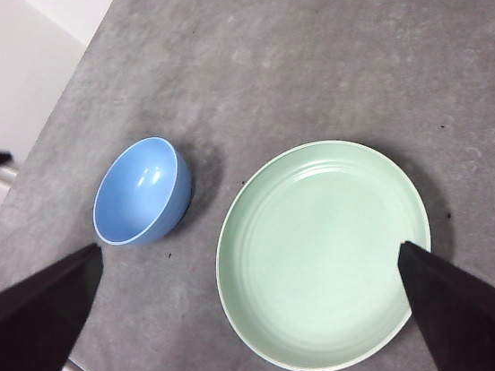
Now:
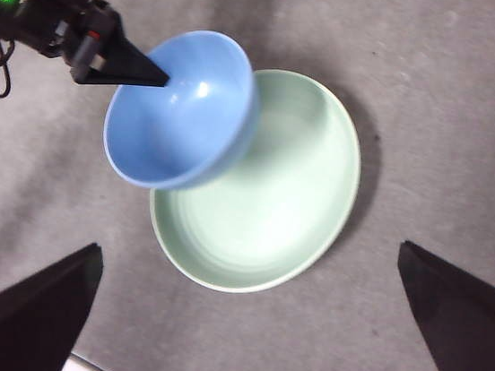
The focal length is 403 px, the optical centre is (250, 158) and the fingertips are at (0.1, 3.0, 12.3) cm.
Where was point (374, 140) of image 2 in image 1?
[445, 217]
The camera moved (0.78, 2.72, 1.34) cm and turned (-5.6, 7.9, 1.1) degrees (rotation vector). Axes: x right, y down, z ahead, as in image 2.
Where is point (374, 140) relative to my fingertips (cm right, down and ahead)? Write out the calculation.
Same point in image 1: (445, 217)
Lens distortion: small
With the camera's turn undone = (445, 217) rotated by (5.6, -7.9, -1.1) degrees = (380, 172)
Shift in y = 172 - 140 = 32 px
Pixels from centre = 172 - 158 = 14 px
Depth = (focal length * move down - pixels from centre * move ahead) / shift = (403 * 2.72 - 14 * 1.34) / 32 = (1096.16 - 18.76) / 32 = 1077.4 / 32 = 33.7 cm
Right of the camera = (x - centre x) * depth / focal length = (374 - 250) * 33.7 / 403 = 10.4 cm
Down from the camera = (y - centre y) * depth / focal length = (140 - 158) * 33.7 / 403 = -1.5 cm
From the fingertips = (right, down, depth) - fingertips = (10.4, -1.5, 33.7) - (0.1, 3.0, 12.3) = (10.3, -4.5, 21.4) cm
Between the fingers? no
